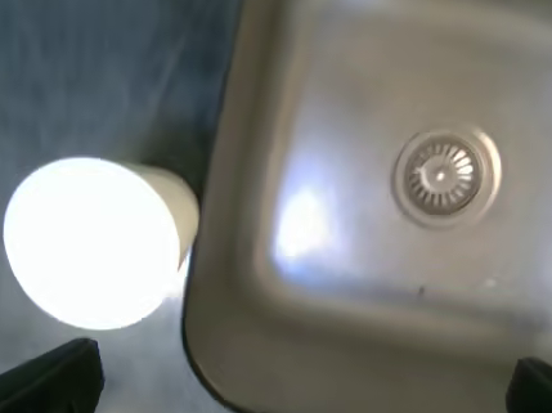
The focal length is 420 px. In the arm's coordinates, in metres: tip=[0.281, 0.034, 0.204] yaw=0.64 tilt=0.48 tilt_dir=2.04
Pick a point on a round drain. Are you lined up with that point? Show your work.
Round drain: at (447, 176)
Going straight down, the gripper lands at: (304, 230)
Gap right in the picture ≈ 0.098 m
Gap up in the picture ≈ 0.035 m
Picture right, in the arm's axes = (cos(yaw), sin(yaw)) = (cos(0.64), sin(0.64)) = (0.802, 0.597)
Picture up, in the arm's axes = (-sin(yaw), cos(yaw)) = (-0.597, 0.802)
Move = gap right × picture right + gap up × picture up = 0.098 × (0.802, 0.597) + 0.035 × (-0.597, 0.802) = (0.058, 0.087) m
Goal = tip + move = (0.281, 0.034) + (0.058, 0.087) = (0.339, 0.121) m
Length of the move = √(0.058² + 0.087²) = 0.105 m
Lined up (within 0.02 m)? 0.105 ≥ 0.02, so no
